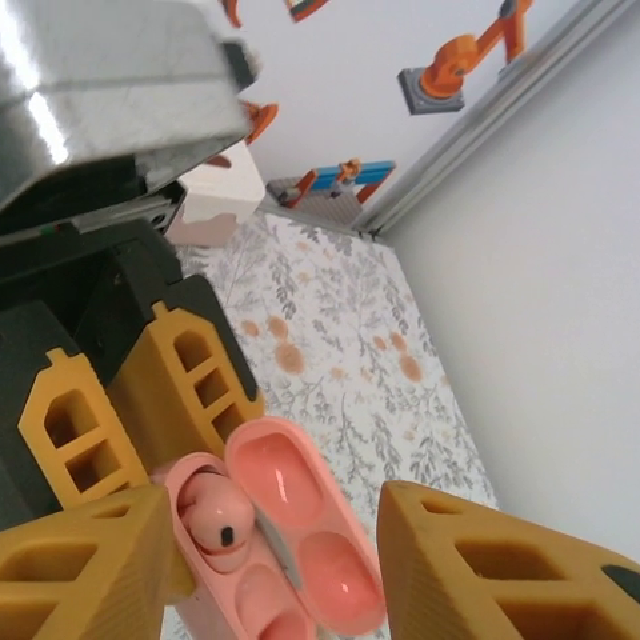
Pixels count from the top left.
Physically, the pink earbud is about 2.3 centimeters in length.
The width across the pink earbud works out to 1.6 centimeters.
